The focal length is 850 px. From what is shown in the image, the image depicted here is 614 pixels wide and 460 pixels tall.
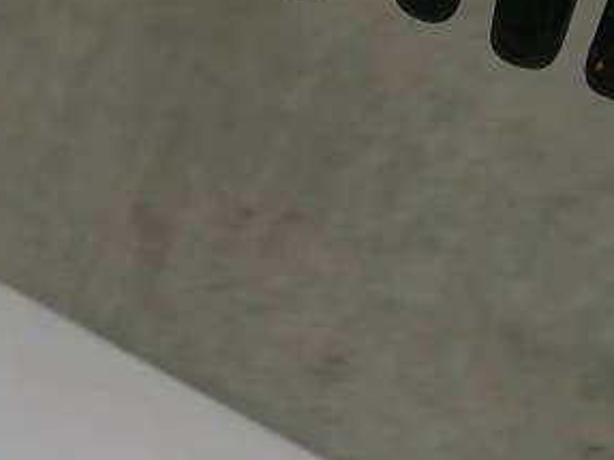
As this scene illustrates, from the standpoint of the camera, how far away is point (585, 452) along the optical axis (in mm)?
621

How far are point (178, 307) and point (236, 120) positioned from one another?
16.0cm

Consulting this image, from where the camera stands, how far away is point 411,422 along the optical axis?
0.653 meters

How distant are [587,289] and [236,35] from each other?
1.061 feet

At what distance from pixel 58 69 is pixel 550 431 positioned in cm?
48.5

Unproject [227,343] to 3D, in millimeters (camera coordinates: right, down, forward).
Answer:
(-65, 93, 686)

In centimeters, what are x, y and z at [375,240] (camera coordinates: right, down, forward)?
(5.1, 0.9, 64.6)

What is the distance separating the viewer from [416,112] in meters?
0.630

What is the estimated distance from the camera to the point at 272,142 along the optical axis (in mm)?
660

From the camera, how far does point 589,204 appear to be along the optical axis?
0.605 meters

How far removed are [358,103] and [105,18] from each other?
0.219 meters

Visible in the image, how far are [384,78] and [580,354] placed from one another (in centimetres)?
24.8

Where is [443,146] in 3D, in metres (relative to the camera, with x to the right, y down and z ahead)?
(0.099, -0.060, 0.627)

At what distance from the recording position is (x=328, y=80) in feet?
2.112

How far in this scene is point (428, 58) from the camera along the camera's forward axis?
0.624m

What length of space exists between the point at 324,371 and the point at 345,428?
0.163 ft

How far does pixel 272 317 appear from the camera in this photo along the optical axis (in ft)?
2.211

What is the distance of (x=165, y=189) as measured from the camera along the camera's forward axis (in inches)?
27.05
